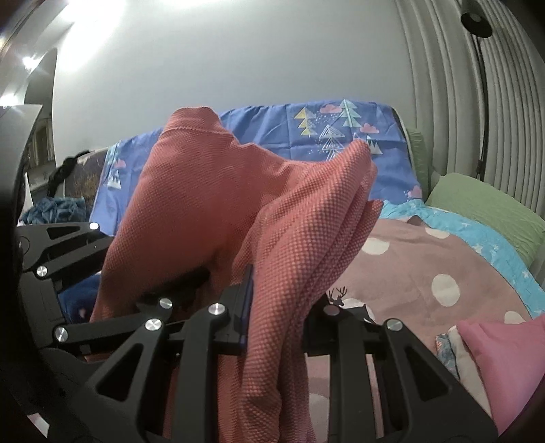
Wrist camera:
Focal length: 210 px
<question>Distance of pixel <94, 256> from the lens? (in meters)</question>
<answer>about 0.093 m</answer>
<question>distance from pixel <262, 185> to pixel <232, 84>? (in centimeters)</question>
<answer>about 99.5 cm</answer>
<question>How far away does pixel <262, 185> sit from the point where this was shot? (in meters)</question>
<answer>about 0.165 m</answer>
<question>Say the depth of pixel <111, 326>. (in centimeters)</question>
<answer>about 6.2 cm</answer>
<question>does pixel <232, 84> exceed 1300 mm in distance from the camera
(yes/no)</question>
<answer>no</answer>
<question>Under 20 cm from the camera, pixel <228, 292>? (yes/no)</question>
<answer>yes</answer>
